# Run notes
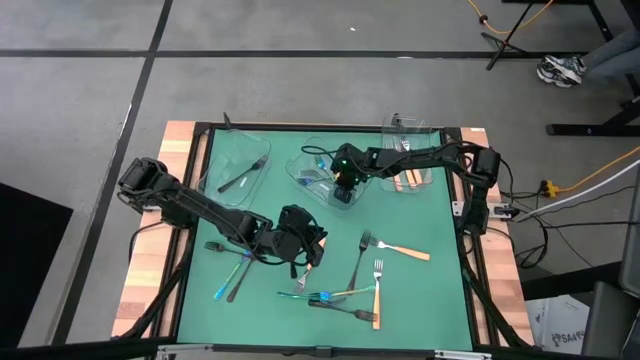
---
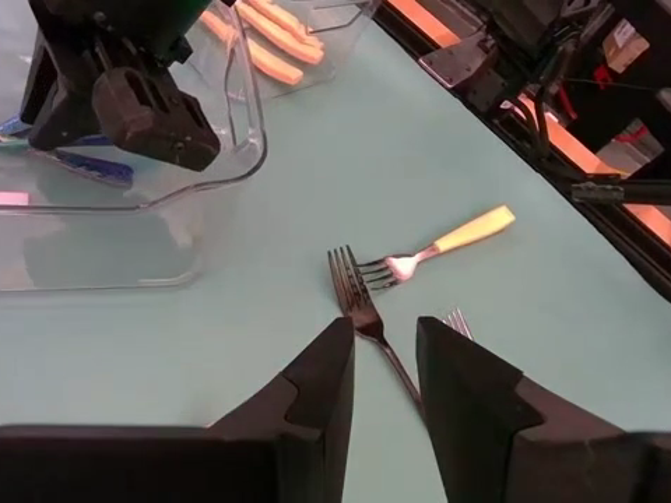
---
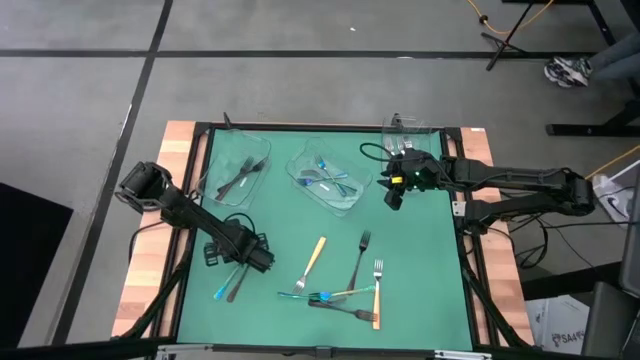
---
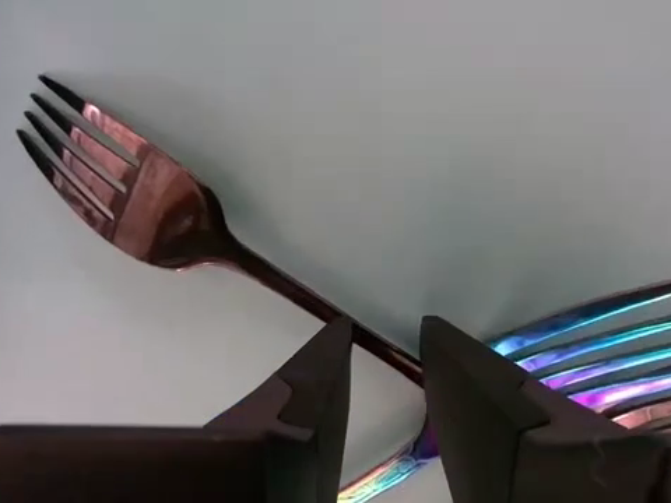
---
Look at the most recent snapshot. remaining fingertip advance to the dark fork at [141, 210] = 1.1 cm
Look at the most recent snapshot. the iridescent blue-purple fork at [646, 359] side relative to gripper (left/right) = right
